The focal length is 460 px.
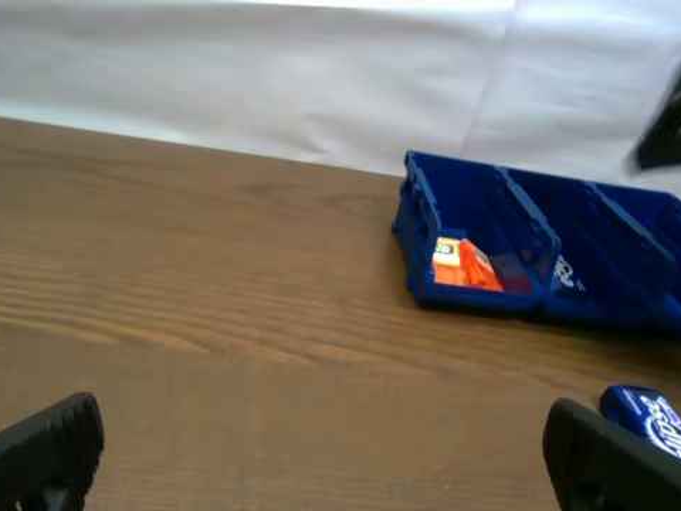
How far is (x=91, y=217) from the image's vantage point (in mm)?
411

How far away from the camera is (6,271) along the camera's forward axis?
1.088 feet

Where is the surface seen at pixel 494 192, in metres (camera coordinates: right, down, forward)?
(0.154, -0.063, 0.471)

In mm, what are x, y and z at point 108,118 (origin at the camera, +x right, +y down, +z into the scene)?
(-292, -172, 560)

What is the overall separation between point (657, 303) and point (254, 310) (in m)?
0.329

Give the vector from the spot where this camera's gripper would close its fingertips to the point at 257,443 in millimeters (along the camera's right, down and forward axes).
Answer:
(-43, 72, 165)

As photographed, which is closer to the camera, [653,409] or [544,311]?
[653,409]

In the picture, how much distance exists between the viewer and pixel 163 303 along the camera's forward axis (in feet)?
1.116

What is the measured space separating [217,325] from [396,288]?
0.162 metres

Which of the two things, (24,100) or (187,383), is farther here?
(24,100)

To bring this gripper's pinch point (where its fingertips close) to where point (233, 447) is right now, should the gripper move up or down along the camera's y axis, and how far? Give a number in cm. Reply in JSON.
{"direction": "down", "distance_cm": 7.3}

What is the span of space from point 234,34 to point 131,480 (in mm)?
463

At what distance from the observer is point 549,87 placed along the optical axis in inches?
22.24

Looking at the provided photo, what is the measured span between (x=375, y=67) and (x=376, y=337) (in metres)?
0.337

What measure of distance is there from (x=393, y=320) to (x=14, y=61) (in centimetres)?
53.1

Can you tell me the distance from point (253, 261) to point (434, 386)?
0.604 feet

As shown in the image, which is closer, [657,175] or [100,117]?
[100,117]

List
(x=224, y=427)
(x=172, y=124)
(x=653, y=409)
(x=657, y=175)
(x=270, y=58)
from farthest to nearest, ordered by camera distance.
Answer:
(x=657, y=175), (x=172, y=124), (x=270, y=58), (x=653, y=409), (x=224, y=427)

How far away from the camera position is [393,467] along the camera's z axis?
268 millimetres

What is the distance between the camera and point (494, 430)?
1.002ft

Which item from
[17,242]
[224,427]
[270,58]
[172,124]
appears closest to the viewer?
[224,427]

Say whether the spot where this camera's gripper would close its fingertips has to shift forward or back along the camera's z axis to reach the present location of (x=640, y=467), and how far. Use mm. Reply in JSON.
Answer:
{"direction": "back", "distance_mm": 28}

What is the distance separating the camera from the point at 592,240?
467 millimetres

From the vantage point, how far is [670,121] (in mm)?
295

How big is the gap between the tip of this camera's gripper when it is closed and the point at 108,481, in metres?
0.189

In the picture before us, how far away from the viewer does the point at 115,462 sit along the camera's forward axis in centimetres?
23.5

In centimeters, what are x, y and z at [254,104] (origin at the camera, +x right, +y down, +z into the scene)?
(-10.6, -18.5, 55.8)
